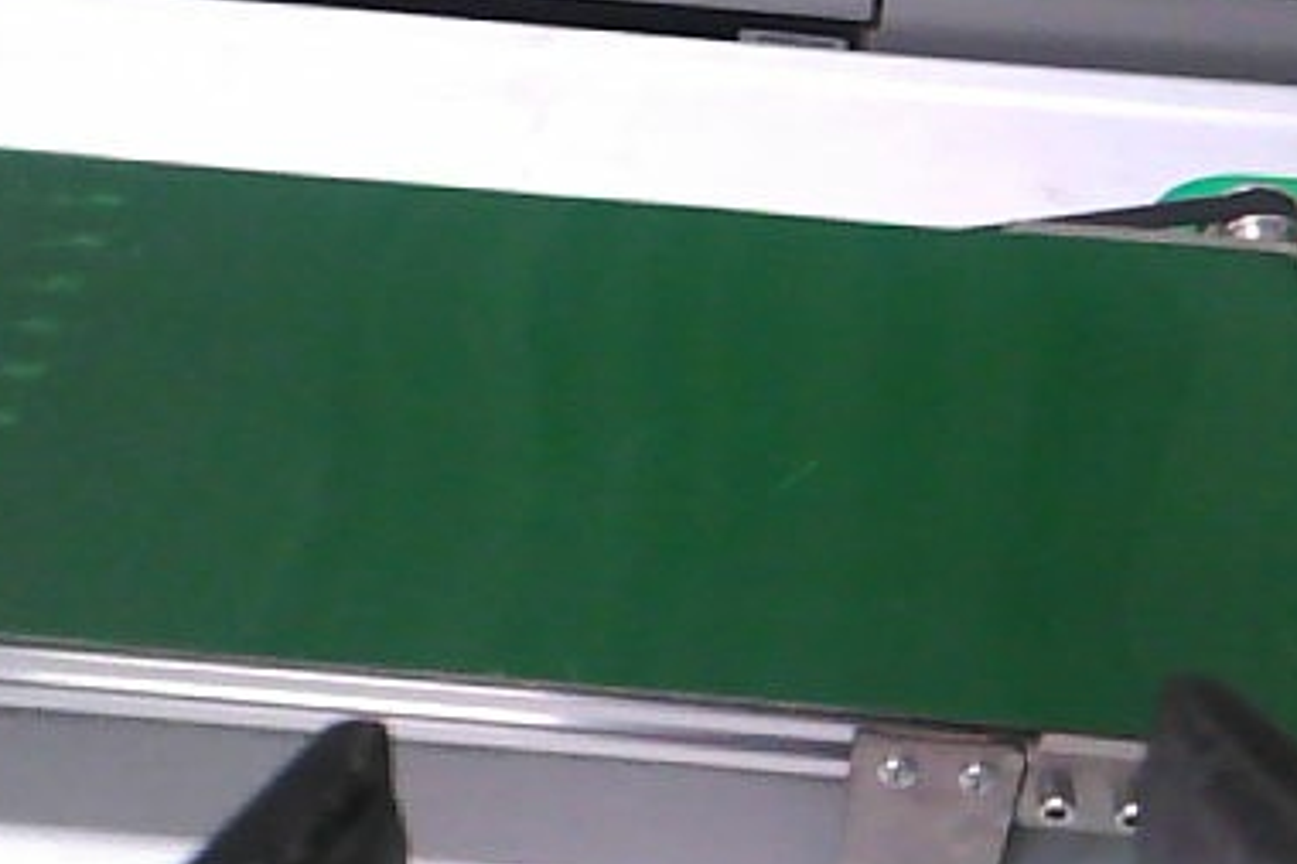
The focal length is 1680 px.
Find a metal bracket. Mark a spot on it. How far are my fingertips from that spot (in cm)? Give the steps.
Where the fingertips would meet: pixel (799, 828), depth ≈ 11.7 cm
Metal bracket: pixel (930, 797), depth ≈ 33.5 cm
Forward = object depth − fingertip depth = 33.5 − 11.7 = 21.8 cm
Right of the fingertips ≈ 3.2 cm
Down from the fingertips ≈ 5.4 cm
Distance = √(forward² + right² + down²) = √(21.8² + 3.2² + 5.4²) = 22.7 cm
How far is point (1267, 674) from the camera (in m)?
0.334
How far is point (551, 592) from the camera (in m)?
0.340
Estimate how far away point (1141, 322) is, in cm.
40.5
